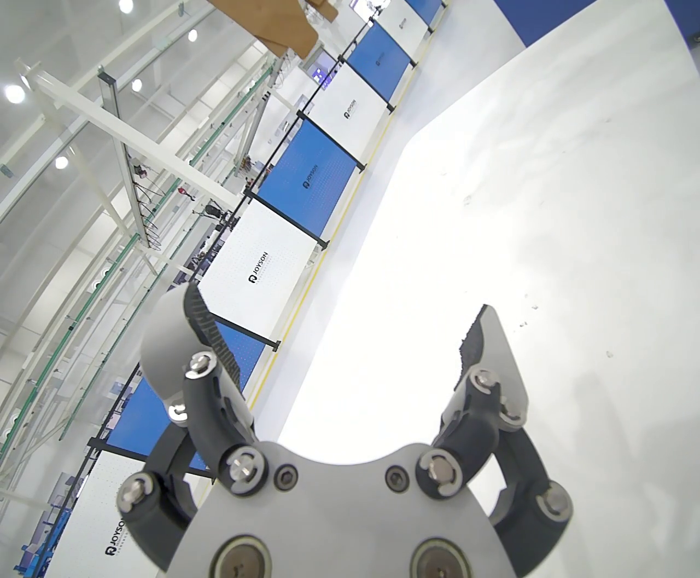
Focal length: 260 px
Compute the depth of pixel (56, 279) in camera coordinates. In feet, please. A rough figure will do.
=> 14
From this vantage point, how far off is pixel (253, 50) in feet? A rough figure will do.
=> 17
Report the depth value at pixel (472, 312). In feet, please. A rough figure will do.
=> 1
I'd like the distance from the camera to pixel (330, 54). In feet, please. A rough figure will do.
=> 17
